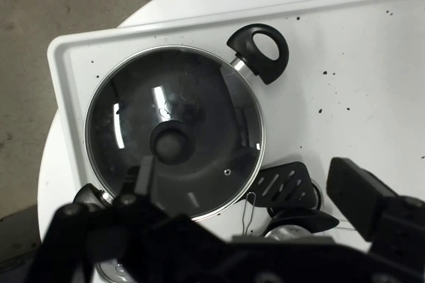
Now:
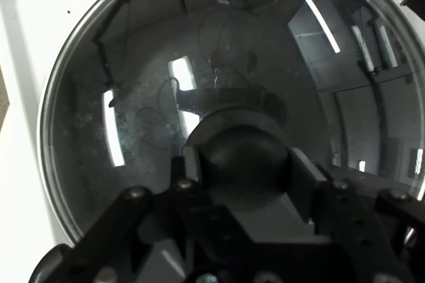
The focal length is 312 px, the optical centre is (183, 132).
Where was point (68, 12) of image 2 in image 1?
[92, 61]
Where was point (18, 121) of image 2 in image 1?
[61, 123]
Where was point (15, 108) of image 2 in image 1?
[59, 116]
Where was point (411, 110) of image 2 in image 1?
[255, 125]
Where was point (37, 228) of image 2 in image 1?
[70, 188]
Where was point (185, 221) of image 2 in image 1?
on the gripper
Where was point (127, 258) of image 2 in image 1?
on the gripper
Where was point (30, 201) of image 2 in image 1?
[66, 171]
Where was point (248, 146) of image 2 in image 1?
[173, 140]
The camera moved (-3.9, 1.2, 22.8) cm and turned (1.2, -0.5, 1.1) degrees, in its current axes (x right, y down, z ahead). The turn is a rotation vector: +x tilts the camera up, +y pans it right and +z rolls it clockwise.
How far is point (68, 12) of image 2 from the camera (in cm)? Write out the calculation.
Same point in image 1: (92, 61)
Lens distortion: small
Without the rotation = (92, 61) rotated by (-1.2, 0.5, -1.1) degrees = (94, 70)
Parallax in y = 70 − 12 = 58 px
Pixels from centre = 70 − 132 = -62 px
Depth = (focal length × move down − pixels from centre × move ahead) / parallax = (312 × 1.2 − (-62) × 22.8) / 58 = (374.4 − (-1413.6)) / 58 = 1788 / 58 = 30.8 cm
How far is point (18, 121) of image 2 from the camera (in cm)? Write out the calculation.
Same point in image 1: (61, 123)
Lens distortion: small
Without the rotation = (61, 123) rotated by (-1.2, 0.5, -1.1) degrees = (64, 132)
Parallax in x = 64 − 18 = 46 px
Pixels from centre = 64 − 183 = -119 px
Depth = (focal length × move right − pixels from centre × move ahead) / parallax = (312 × (-3.9) − (-119) × 22.8) / 46 = (-1216.8 − (-2713.2)) / 46 = 1496.4 / 46 = 32.5 cm
